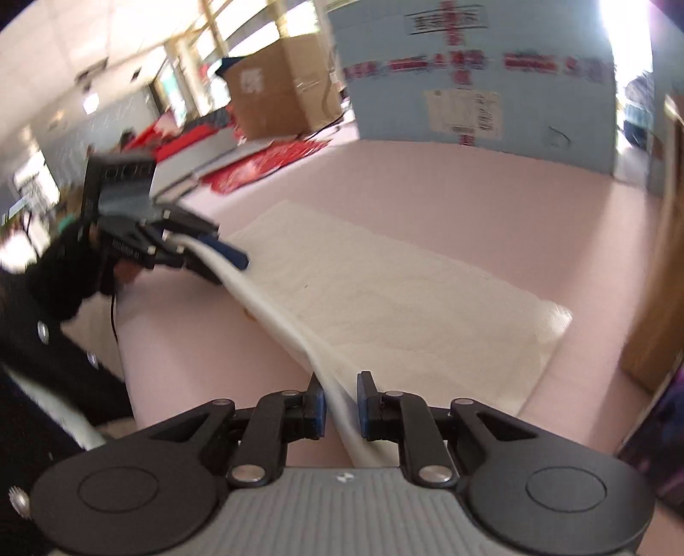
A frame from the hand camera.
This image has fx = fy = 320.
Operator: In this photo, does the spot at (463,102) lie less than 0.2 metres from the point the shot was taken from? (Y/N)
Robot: N
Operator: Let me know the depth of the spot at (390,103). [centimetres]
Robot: roughly 46.9 centimetres
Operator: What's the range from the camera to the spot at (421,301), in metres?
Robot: roughly 0.222 metres
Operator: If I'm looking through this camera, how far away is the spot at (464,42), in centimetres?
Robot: roughly 30.4 centimetres
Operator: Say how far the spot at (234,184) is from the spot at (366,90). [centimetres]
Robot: roughly 30.9 centimetres
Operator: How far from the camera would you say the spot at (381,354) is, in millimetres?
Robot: roughly 190 millimetres
